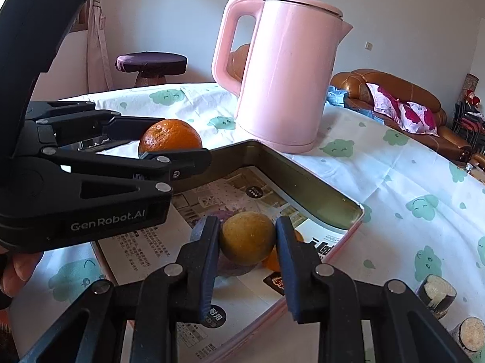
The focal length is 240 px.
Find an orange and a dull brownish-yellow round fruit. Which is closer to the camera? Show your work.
Orange: at (171, 133), depth ≈ 16.0 cm
Dull brownish-yellow round fruit: at (248, 235), depth ≈ 10.8 cm
Compare the depths: 10.8 < 16.0
Closer to the camera: dull brownish-yellow round fruit
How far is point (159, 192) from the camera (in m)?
0.099
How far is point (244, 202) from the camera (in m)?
0.248
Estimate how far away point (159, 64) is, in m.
1.726
